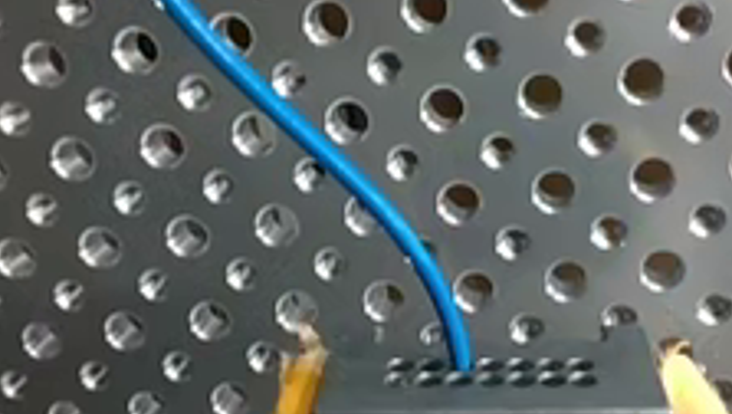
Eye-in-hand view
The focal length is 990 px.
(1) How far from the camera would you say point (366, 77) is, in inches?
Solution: 8.0
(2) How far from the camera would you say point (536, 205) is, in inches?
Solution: 8.0
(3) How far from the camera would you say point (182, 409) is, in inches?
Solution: 9.2
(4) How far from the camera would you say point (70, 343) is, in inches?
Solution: 9.2
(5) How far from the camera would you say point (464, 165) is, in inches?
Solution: 8.0
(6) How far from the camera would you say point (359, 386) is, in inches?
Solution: 4.6
